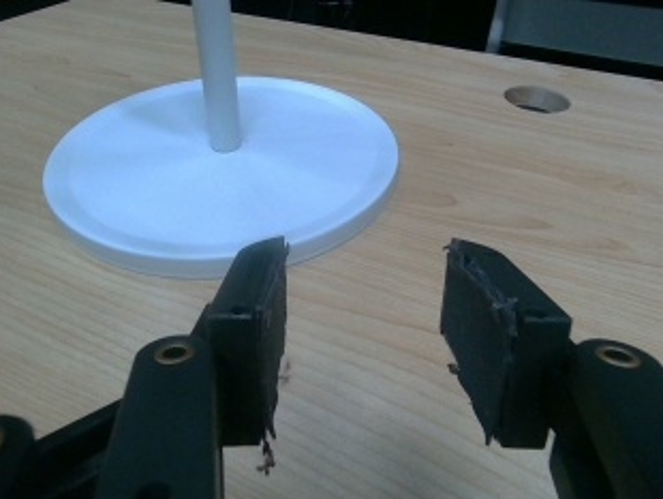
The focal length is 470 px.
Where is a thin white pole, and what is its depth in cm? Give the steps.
Pixel: (217, 76)
Edge pixels: (202, 77), (236, 73)
Apparent size = sqrt((236 - 202)^2 + (77 - 73)^2) = 34 px
Actual size: about 1.9 cm
Depth = focal length * actual size / apparent size = 470 * 1.9 / 34 = 26.3 cm
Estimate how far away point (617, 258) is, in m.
0.23
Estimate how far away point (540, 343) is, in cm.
7.2
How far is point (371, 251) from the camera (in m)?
0.23
